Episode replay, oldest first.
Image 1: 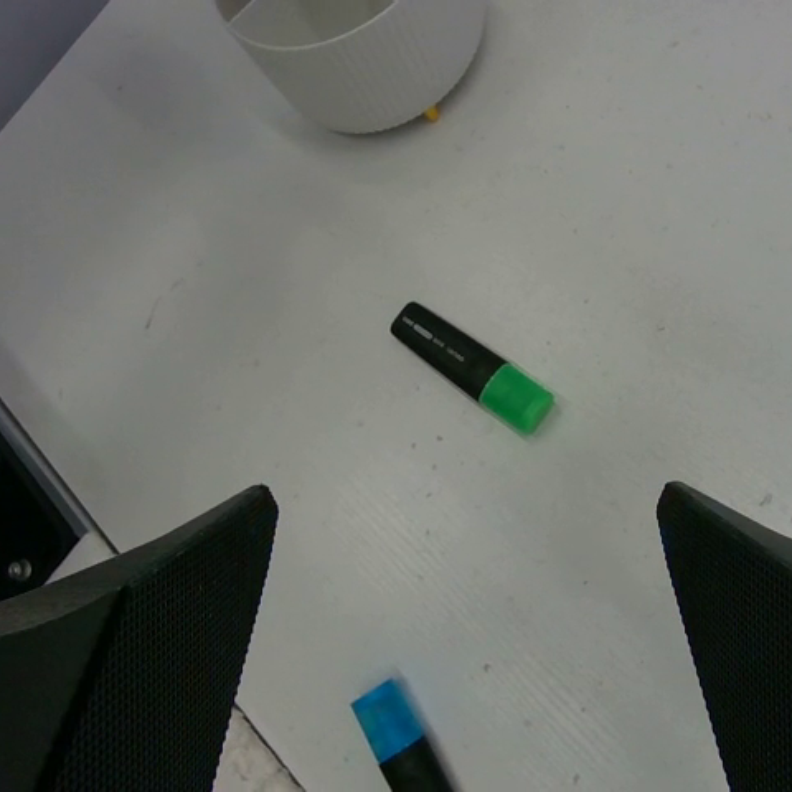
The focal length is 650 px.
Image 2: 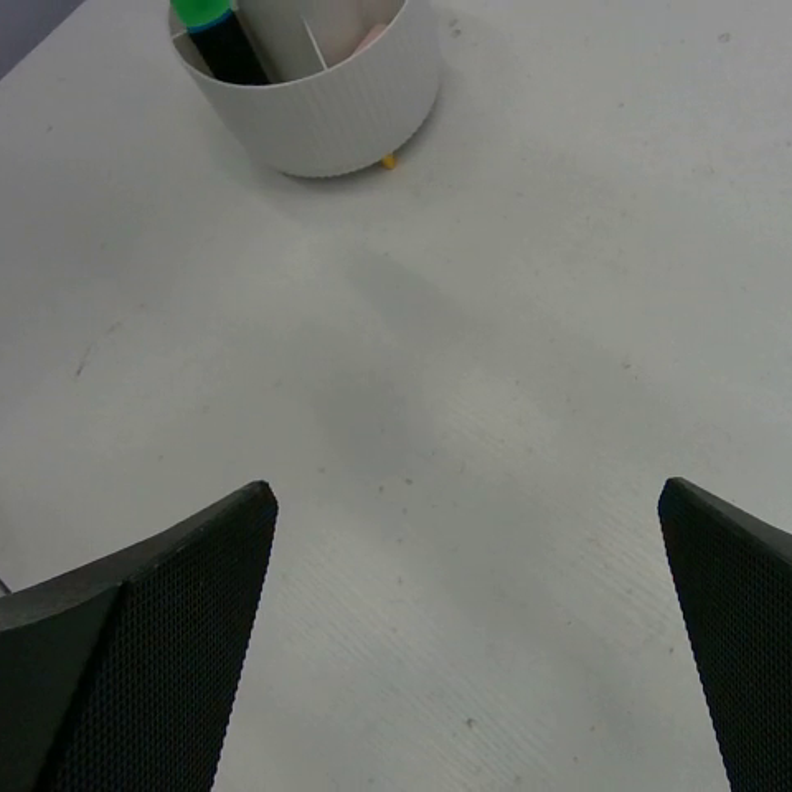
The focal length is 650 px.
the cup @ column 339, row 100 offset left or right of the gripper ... 7.2 centimeters left
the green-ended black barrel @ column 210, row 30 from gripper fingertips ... 32.5 centimeters
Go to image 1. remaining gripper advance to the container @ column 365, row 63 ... 28.5 centimeters
